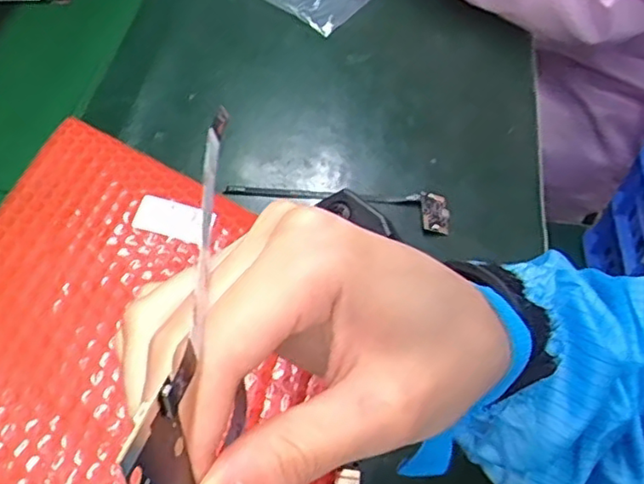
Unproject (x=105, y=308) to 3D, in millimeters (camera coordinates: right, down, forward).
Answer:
(-129, 39, 364)

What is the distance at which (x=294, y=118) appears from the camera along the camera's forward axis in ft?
1.804

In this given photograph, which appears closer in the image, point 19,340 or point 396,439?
point 396,439

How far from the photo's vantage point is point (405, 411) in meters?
0.154

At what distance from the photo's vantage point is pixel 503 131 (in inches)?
20.85

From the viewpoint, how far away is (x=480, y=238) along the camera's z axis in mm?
481

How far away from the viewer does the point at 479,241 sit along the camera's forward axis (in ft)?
1.570

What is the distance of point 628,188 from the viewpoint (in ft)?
2.114

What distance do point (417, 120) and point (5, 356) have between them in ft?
1.261

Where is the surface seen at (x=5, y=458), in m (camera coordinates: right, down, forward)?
(-0.159, 0.109, 0.304)

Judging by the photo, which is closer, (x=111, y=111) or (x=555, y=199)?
(x=111, y=111)

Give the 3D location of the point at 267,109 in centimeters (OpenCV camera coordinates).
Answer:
(-4.8, -11.7, 54.7)

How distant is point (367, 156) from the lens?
534 millimetres

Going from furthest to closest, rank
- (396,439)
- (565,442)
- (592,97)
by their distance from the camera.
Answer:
(592,97)
(565,442)
(396,439)

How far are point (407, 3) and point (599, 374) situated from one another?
468 millimetres

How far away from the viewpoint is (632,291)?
315 millimetres

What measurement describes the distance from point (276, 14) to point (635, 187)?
1.285ft

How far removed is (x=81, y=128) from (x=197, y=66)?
0.147 meters

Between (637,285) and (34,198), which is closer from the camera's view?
(637,285)

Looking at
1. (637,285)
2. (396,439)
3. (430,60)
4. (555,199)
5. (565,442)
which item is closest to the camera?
(396,439)

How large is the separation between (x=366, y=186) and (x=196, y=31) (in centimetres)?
23.6

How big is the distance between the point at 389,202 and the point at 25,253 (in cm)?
27.0

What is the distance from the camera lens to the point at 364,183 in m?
0.518
